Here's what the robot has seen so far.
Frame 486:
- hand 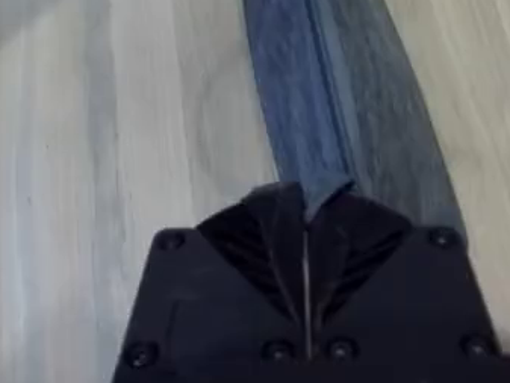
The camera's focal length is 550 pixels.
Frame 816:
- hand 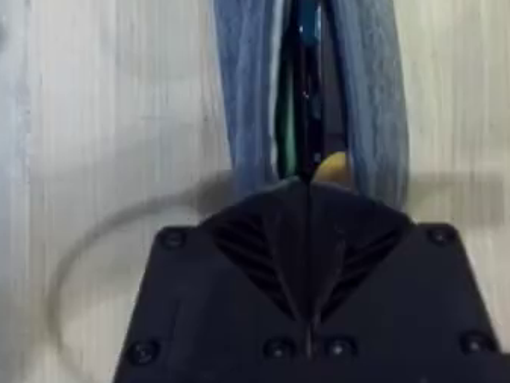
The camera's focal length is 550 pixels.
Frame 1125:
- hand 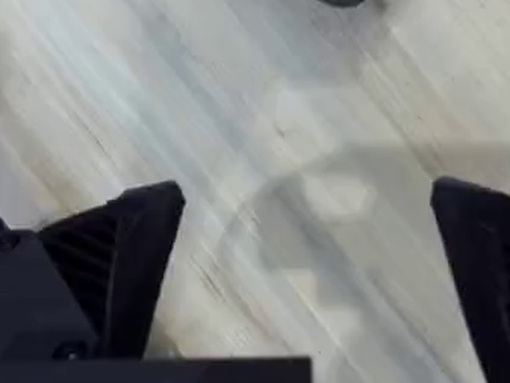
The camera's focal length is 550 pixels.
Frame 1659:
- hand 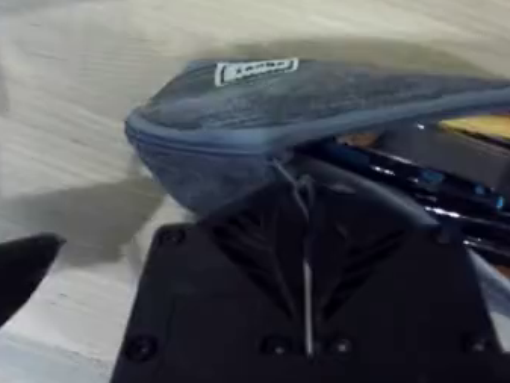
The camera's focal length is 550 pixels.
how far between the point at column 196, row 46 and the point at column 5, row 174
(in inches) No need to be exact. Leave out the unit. 5
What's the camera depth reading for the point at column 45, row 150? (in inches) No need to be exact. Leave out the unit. 12
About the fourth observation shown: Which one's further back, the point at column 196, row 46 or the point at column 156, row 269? point at column 196, row 46
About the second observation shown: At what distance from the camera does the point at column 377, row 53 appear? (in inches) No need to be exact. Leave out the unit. 8
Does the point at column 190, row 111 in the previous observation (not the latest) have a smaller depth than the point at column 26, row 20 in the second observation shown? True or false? False
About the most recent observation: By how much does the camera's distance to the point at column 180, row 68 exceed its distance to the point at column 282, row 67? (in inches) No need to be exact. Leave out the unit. 2
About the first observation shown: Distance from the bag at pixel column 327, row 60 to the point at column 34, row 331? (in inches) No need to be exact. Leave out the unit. 10
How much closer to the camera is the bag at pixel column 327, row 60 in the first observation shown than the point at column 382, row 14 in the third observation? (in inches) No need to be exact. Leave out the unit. 8
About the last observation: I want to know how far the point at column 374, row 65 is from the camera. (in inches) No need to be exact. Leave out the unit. 11
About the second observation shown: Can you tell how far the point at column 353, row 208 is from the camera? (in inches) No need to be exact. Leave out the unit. 7
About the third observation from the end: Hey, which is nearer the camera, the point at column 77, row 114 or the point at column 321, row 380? point at column 321, row 380
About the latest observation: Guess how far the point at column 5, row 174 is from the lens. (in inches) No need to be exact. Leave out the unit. 12
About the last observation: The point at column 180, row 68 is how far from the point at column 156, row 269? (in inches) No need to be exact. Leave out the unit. 6
